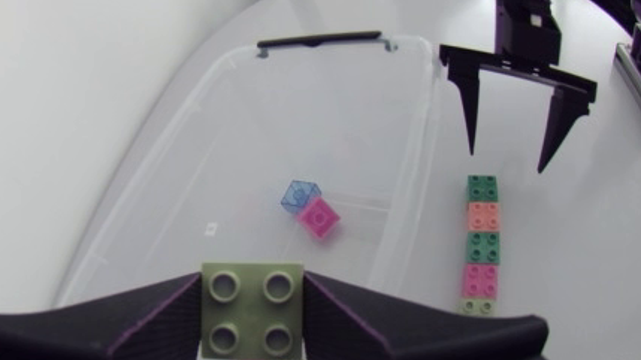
Straight-line distance, the brick at (253, 309) to the container at (162, 200)? Measure in m.
=> Going straight from the brick at (253, 309) to the container at (162, 200) covers 0.172 metres.
Give me the range from the camera to the brick at (253, 309). Measure in m.
=> The z-distance from the camera to the brick at (253, 309) is 0.095 metres.
distance point (217, 75) and point (523, 35)
Measure in m.
=> Between point (217, 75) and point (523, 35), the distance is 0.264 metres.
Estimate, in the real 3D scene, the distance from point (220, 84) to point (190, 309). Measure in m.
=> Between point (220, 84) and point (190, 309), the distance is 0.236 metres.
Is the camera closer to the container at (162, 200) than to point (217, 75)? (yes/no)
=> yes
From point (139, 78), how far is point (94, 124)? Measure in m.
=> Measured point to point, point (139, 78) and point (94, 124) are 0.157 metres apart.
Compared to point (220, 84), how much farther from the lens is point (478, 39)? Measure in m.
=> Along the optical axis, point (478, 39) is offset behind point (220, 84) by 0.199 metres.
Estimate depth: point (94, 124). Measure in m.
=> In camera coordinates, point (94, 124) has a depth of 0.498 metres.
